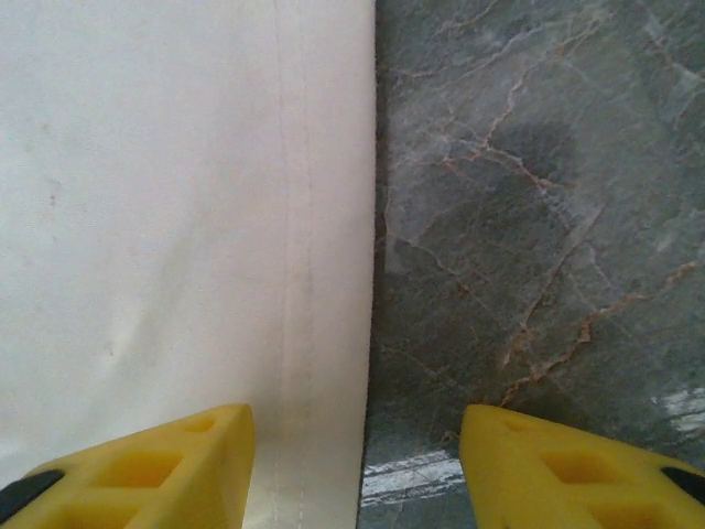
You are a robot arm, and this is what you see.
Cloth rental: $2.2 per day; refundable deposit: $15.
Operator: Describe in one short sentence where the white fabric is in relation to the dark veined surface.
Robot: The white fabric is lying on the dark veined surface, covering its left side.
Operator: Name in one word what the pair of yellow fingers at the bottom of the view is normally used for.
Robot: Gripping
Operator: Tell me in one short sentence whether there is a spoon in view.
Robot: No, there is no spoon in view.
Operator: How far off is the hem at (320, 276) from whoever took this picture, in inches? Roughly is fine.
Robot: 4 inches
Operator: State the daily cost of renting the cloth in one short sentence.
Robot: Renting the cloth costs $2.2 per day.
